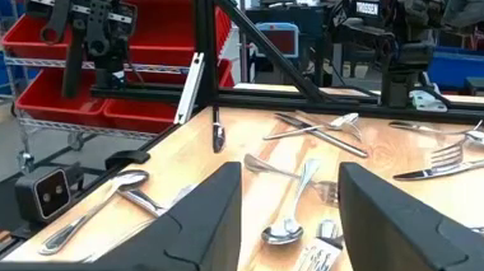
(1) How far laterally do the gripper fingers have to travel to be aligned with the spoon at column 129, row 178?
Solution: 161 millimetres left
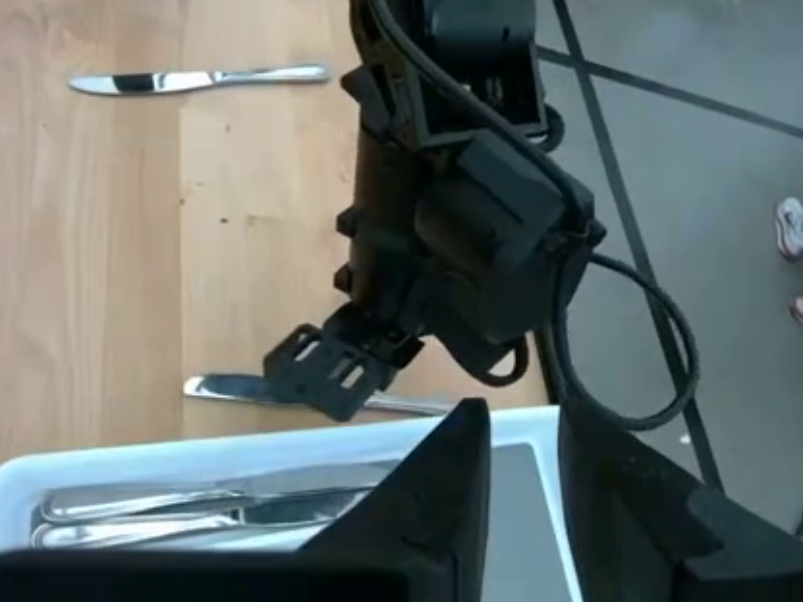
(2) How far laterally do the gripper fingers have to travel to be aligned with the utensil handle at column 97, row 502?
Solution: 223 millimetres left
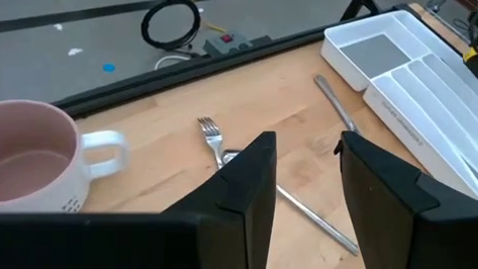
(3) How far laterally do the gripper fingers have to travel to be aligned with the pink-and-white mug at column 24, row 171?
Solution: 252 millimetres left
